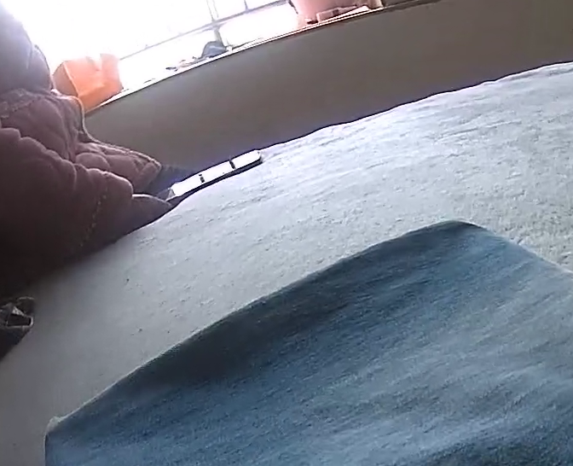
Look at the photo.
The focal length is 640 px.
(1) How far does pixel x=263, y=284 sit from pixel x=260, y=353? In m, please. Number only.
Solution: 0.198
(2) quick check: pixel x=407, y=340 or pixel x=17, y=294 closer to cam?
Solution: pixel x=407, y=340
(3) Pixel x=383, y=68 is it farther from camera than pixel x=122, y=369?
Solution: yes
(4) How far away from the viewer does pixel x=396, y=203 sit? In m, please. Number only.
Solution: 0.479
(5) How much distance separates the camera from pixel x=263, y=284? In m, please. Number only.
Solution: 0.428
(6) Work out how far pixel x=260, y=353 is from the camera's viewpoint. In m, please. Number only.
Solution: 0.230
